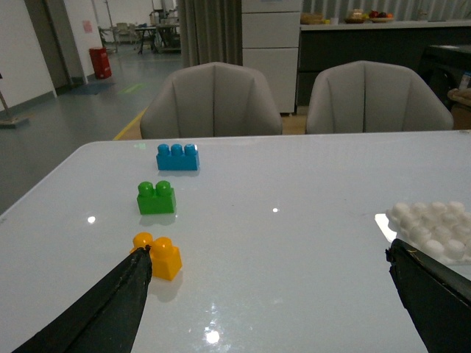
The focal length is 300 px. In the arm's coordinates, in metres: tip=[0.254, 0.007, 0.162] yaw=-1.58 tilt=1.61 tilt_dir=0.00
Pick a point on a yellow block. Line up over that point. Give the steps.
Yellow block: pixel (159, 253)
Spot straight below the gripper: below the image
Offset right in the image ~ -0.107 m
Offset up in the image ~ 0.226 m
Image right, in the arm's axes = (cos(yaw), sin(yaw)) = (cos(-1.58), sin(-1.58)) = (-0.009, -1.000)
Image up, in the arm's axes = (-sin(yaw), cos(yaw)) = (1.000, -0.009)
Move = offset right * image right + offset up * image up = -0.107 * (-0.009, -1.000) + 0.226 * (1.000, -0.009) = (0.227, 0.105) m
New position = tip + move = (0.254, 0.007) + (0.227, 0.105) = (0.481, 0.112) m
Length of the move = sqrt(0.227**2 + 0.105**2) = 0.250 m
Lined up to begin with (within 0.02 m)? 0.250 >= 0.02, so no
